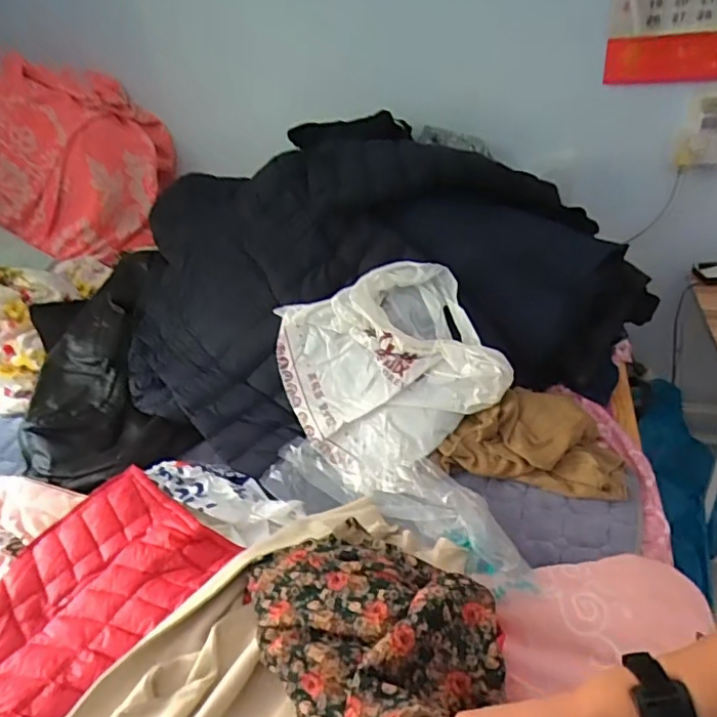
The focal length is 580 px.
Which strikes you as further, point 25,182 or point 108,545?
point 25,182

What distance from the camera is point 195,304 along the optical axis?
116.7 centimetres

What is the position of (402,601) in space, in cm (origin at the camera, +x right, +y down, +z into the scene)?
(4.6, 25.8, 61.8)

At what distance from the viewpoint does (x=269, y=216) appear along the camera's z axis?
43.22 inches

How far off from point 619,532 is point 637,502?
6.8 cm

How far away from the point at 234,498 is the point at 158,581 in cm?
18.3

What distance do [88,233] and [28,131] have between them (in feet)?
0.797

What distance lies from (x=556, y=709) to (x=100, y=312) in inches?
42.97

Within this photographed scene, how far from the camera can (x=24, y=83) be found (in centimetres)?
129.1

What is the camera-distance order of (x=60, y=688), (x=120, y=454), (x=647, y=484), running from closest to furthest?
(x=60, y=688) → (x=647, y=484) → (x=120, y=454)

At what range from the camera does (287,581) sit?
2.217 feet

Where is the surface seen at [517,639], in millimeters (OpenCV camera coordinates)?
(184, 324, 671)

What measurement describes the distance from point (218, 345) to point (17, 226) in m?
0.636

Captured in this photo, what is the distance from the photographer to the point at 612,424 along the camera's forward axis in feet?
3.396

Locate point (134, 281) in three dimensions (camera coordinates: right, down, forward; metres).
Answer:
(-0.503, -0.174, 1.308)

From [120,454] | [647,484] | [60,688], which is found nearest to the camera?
[60,688]

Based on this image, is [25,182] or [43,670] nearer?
[43,670]

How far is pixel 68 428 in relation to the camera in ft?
3.365

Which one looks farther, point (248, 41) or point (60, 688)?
point (248, 41)

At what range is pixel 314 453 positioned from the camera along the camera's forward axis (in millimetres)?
962

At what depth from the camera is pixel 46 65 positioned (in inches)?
52.95

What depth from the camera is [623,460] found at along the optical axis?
3.132 ft

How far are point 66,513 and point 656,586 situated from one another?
86.1 cm
